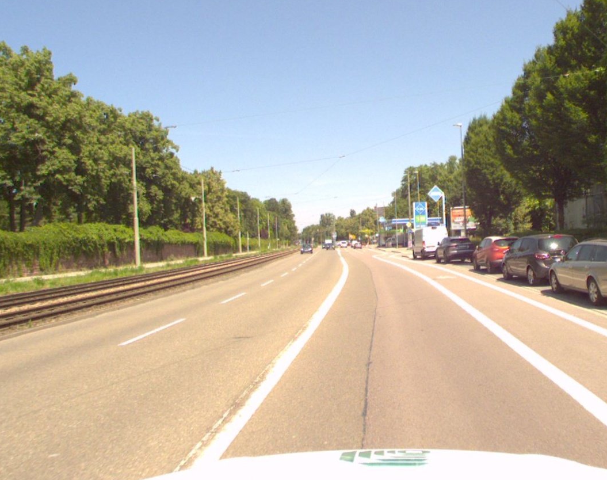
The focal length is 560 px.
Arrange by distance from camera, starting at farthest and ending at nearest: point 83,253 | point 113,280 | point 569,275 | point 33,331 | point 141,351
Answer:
point 83,253 → point 113,280 → point 569,275 → point 33,331 → point 141,351

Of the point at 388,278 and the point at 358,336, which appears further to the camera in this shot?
the point at 388,278

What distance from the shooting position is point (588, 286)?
12183 mm

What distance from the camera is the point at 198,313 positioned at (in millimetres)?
13279

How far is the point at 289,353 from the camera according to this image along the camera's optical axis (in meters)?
7.64

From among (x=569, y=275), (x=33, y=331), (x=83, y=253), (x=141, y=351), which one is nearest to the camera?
(x=141, y=351)

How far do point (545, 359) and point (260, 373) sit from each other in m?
3.61

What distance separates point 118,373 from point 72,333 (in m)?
4.50

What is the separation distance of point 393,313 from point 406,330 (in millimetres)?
2099

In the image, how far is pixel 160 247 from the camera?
190ft

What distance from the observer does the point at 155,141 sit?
6565 centimetres

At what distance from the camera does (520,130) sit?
1033 inches

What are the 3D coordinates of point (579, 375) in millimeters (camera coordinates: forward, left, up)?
(5958, -3137, -1518)

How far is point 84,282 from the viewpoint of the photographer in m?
28.5

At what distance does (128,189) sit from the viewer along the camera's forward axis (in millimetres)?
54830

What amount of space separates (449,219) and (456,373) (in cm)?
6711

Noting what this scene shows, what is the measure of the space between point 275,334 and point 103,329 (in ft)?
13.3

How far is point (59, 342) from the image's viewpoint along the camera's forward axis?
32.7ft

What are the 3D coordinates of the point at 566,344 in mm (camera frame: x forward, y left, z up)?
(7816, -3923, -1533)

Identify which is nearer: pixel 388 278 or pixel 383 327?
pixel 383 327

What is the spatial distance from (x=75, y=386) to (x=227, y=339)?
2.89 metres

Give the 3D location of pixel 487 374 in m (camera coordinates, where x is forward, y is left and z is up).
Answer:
(6.13, -2.12, -1.51)

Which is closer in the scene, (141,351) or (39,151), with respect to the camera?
(141,351)
